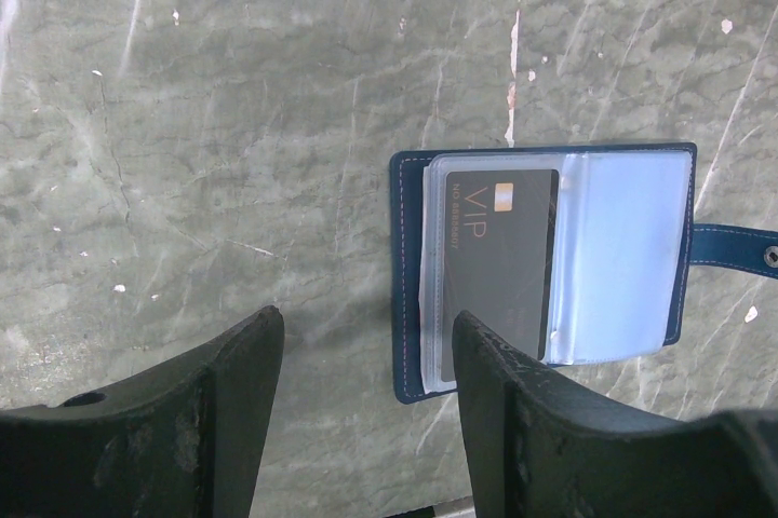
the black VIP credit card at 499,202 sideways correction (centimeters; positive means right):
5.0
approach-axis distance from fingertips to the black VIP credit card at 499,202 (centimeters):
5.4
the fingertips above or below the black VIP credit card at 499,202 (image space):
below
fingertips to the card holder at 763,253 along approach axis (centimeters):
5.8
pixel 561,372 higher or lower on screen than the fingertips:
lower
